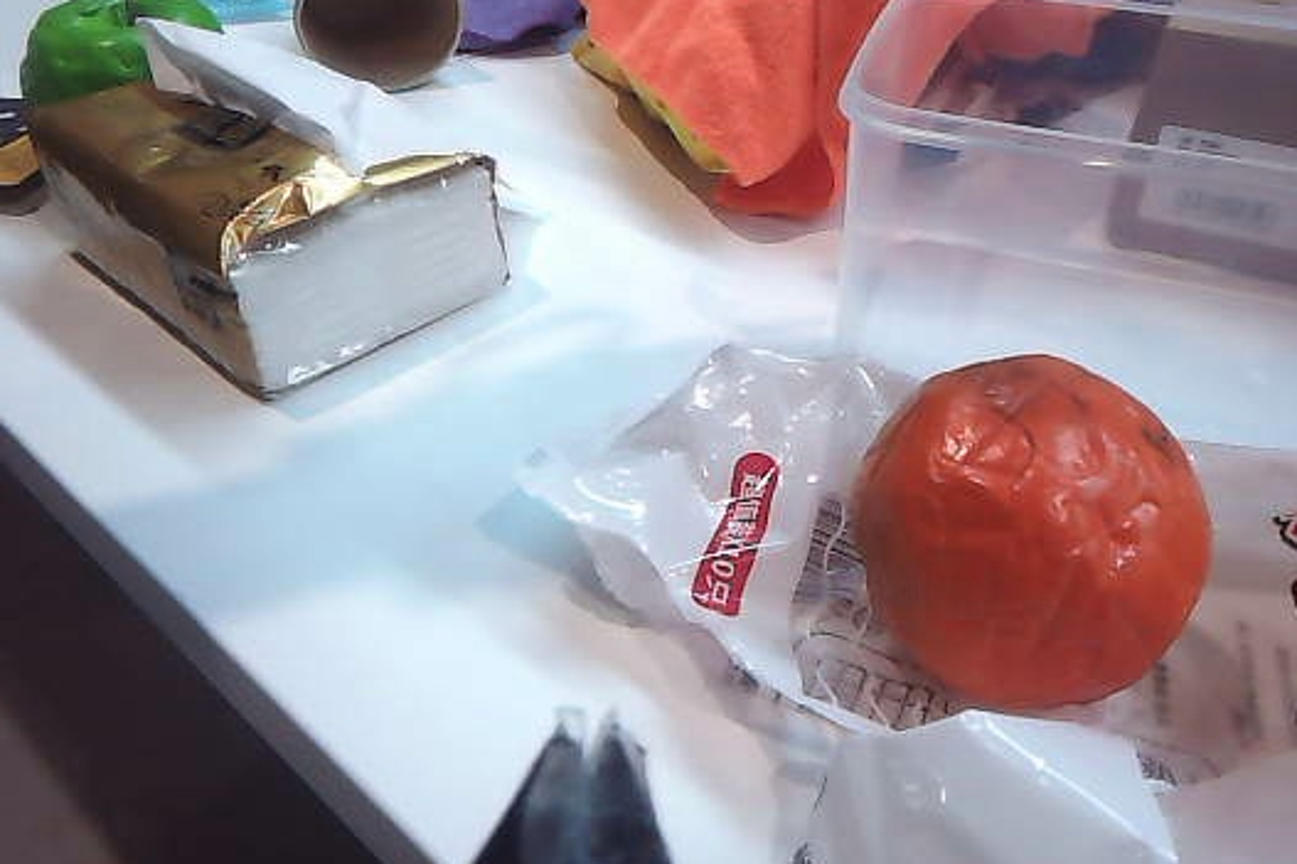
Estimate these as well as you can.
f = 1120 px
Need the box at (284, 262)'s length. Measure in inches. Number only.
6.0
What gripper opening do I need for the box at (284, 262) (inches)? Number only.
3.2
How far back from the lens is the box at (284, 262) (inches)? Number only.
13.1
